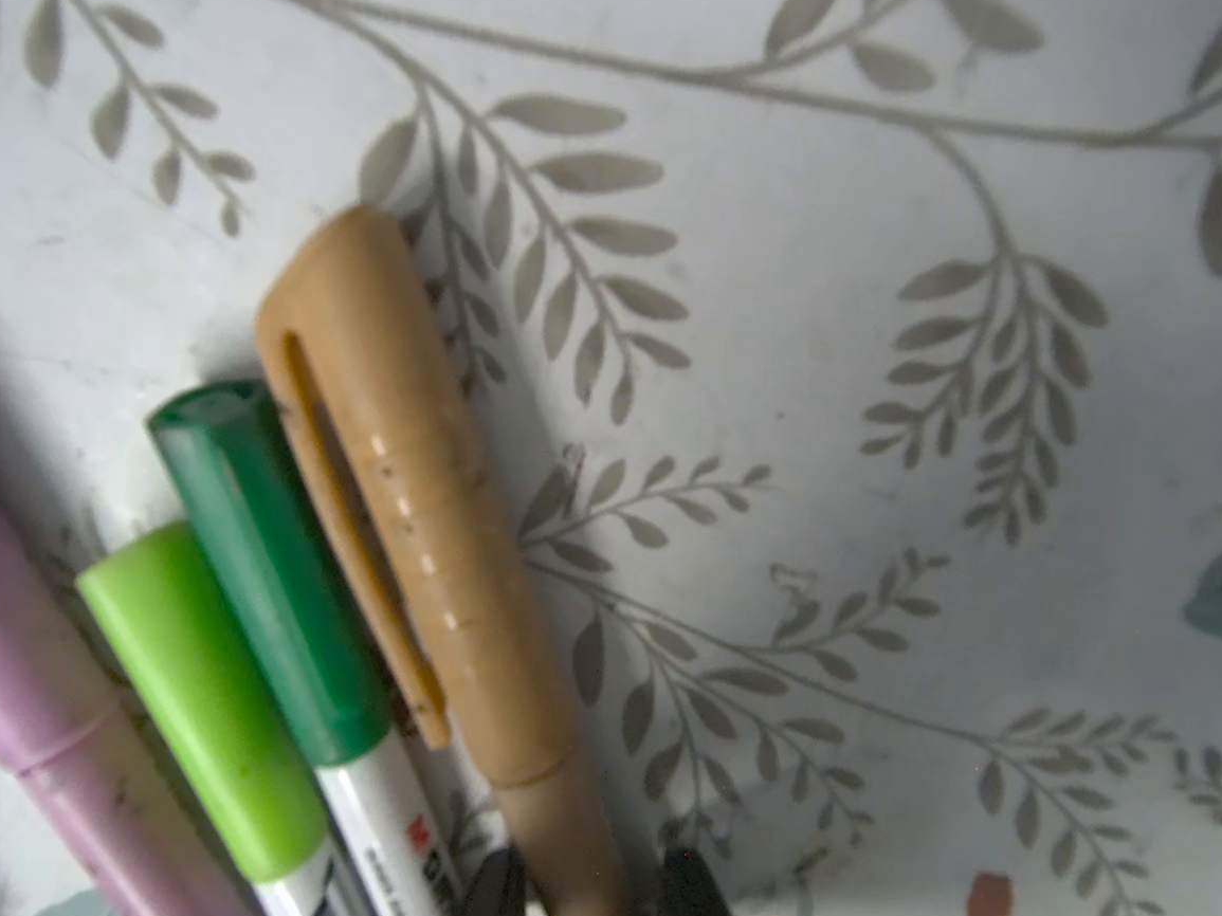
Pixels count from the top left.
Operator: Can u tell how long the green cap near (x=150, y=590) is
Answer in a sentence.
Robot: The object referred to as the green cap near (x=150, y=590) is roughly 4.2 centimeters long.
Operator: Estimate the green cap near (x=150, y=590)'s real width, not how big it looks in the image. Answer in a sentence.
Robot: The physical width of the green cap near (x=150, y=590) comes out to 1.3 centimeters.
